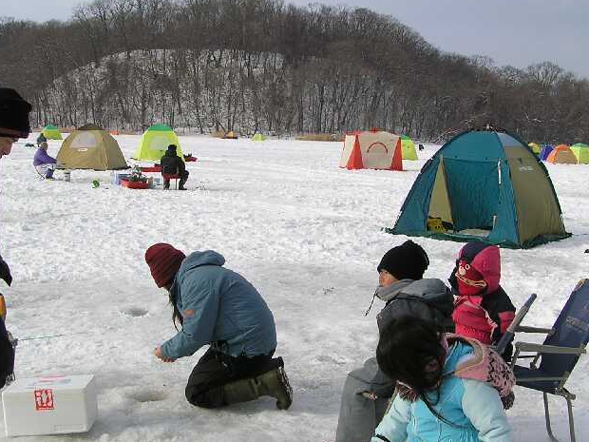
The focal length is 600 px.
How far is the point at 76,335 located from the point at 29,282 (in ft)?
6.85

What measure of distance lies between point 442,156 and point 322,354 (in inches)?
270

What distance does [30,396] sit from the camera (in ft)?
11.3

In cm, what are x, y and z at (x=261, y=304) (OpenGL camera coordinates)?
(-22, -57, -403)

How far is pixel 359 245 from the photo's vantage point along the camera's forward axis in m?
9.40

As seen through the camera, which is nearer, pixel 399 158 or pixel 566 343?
pixel 566 343

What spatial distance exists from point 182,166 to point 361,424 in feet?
43.1

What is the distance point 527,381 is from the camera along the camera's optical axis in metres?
3.48

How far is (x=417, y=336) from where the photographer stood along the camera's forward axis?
221 centimetres

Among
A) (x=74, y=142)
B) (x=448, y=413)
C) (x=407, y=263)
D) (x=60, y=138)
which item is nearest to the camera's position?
(x=448, y=413)

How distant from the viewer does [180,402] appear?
158 inches

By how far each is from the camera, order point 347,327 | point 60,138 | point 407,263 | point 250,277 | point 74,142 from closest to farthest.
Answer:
1. point 407,263
2. point 347,327
3. point 250,277
4. point 74,142
5. point 60,138

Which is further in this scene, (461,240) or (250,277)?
(461,240)

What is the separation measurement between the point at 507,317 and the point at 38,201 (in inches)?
463

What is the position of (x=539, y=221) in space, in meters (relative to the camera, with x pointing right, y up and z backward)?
(4.21, 0.00, -10.24)

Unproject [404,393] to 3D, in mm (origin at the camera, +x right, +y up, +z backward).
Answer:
(461, -722, -2474)

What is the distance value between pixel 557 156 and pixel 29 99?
7001 cm

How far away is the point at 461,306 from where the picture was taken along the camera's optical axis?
3967 mm

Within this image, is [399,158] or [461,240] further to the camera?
[399,158]

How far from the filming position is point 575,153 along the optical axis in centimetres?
3338

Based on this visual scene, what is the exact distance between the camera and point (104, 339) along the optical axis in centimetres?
515

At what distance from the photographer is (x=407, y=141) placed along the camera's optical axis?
33368 millimetres

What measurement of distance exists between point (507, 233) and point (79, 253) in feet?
22.1
